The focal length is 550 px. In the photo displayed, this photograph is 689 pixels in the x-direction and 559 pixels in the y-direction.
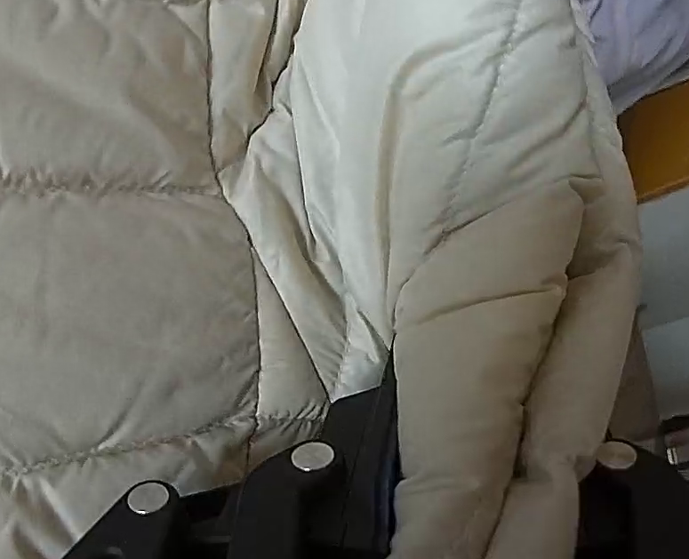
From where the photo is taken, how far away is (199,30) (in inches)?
5.75

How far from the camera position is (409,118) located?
0.308 feet

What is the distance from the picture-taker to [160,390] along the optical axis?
0.120m

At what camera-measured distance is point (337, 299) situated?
0.450 feet

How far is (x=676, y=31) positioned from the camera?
0.468 metres

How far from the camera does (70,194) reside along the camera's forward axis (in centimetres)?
11.5

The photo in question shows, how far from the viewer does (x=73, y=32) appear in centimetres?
12.1

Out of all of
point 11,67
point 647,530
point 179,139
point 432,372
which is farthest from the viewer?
point 179,139

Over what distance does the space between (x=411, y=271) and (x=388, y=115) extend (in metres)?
0.029

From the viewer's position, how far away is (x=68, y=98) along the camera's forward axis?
118 mm

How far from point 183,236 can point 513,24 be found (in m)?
0.091

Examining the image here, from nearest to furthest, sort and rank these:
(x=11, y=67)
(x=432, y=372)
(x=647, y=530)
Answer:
(x=647, y=530) < (x=432, y=372) < (x=11, y=67)

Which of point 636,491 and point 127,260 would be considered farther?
point 127,260

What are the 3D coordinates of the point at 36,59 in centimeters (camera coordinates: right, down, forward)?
(-7.9, -4.9, 11.2)

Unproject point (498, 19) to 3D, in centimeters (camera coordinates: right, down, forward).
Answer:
(2.5, -4.5, 8.4)

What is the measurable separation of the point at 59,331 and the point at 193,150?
0.060m

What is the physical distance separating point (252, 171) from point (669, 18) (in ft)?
1.728

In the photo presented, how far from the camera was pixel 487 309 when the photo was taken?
0.081m

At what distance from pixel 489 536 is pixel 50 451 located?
90 millimetres

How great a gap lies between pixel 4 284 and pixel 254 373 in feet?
0.212

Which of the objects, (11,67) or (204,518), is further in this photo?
(11,67)

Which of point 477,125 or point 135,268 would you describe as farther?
point 135,268

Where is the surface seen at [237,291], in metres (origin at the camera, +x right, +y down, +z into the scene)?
(-0.027, 0.003, 0.137)
